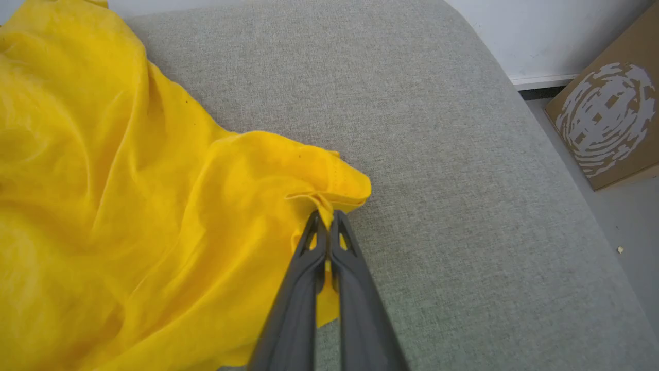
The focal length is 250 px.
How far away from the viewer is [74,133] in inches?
5.52

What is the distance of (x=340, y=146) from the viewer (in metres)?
0.166

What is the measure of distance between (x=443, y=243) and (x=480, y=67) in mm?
172

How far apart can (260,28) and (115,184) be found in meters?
0.176

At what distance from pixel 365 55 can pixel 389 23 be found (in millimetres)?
58

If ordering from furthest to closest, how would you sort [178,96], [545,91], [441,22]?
[545,91] > [441,22] > [178,96]

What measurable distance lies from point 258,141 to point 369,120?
0.079 meters

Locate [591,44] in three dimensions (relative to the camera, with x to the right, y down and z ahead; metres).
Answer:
(0.552, -0.291, 0.492)

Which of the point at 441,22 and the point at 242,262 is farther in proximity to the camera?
the point at 441,22

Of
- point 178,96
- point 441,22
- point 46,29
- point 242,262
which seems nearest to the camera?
point 242,262

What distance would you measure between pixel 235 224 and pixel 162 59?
0.167 m

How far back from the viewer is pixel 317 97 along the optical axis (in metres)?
0.185

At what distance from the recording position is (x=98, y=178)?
13.5 cm

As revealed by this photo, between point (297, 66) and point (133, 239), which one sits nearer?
point (133, 239)

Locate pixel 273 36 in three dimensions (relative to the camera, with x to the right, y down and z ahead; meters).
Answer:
(-0.046, -0.128, 0.219)

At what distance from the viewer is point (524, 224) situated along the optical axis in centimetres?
15.3

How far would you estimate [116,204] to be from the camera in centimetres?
12.8

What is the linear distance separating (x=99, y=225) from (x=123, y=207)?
0.044ft

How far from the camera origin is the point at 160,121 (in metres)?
0.151

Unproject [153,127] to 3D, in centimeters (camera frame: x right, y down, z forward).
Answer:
(-10.2, -3.3, 14.8)

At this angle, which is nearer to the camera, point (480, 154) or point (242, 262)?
point (242, 262)

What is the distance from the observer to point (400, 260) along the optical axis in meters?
0.137

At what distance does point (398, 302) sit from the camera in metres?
0.128
